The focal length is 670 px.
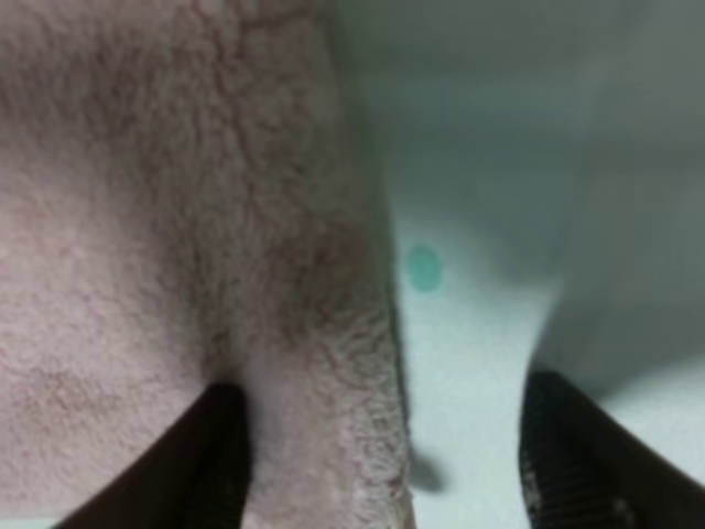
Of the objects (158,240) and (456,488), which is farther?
(456,488)

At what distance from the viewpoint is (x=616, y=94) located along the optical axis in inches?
3.76

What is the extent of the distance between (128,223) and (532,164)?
66mm

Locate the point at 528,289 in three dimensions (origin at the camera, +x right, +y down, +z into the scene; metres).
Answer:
(0.029, 0.003, 0.114)

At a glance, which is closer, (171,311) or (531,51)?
(531,51)

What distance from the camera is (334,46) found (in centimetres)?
9.8

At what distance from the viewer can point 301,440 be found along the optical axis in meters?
0.13

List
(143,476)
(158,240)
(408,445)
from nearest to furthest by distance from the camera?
(143,476), (158,240), (408,445)

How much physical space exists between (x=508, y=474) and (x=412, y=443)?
21 mm

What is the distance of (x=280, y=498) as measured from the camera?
139 millimetres

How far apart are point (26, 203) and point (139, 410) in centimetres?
4.4

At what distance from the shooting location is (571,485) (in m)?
0.10

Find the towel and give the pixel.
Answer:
(166, 220)

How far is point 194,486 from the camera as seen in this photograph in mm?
95

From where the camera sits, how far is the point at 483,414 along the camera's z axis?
131 mm

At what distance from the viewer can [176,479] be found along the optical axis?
0.09 metres

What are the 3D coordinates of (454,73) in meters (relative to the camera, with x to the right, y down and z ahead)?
(0.014, -0.028, 0.097)
